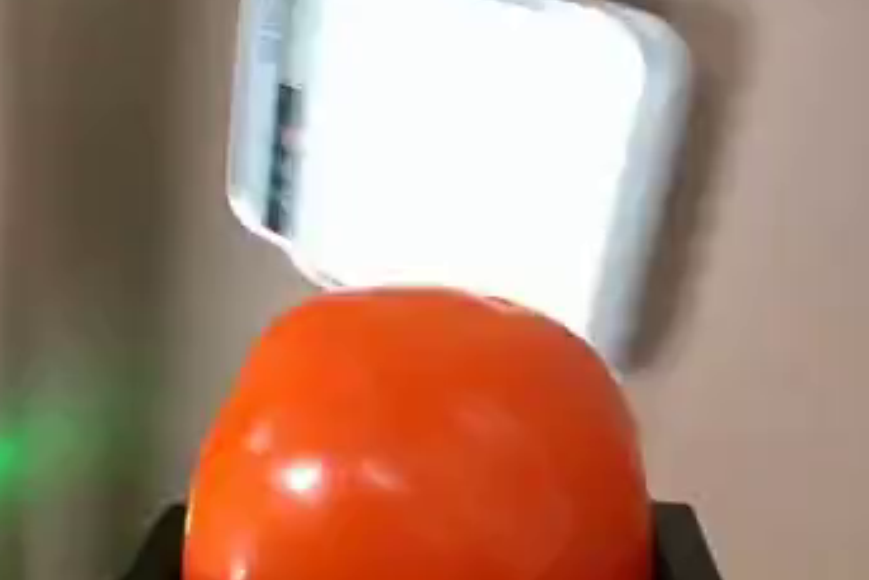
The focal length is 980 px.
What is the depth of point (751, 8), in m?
0.32
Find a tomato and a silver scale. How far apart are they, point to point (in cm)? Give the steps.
Tomato: at (424, 530), depth: about 11.9 cm
Silver scale: at (447, 122), depth: about 36.3 cm
Gap across the image: about 6.6 cm
Depth gap = 36.3 - 11.9 = 24.4 cm
Total distance = sqrt(gap across the image^2 + depth gap^2) = sqrt(6.6^2 + 24.4^2) = 25.3 cm
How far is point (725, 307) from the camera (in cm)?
35.1
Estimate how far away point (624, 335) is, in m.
0.36
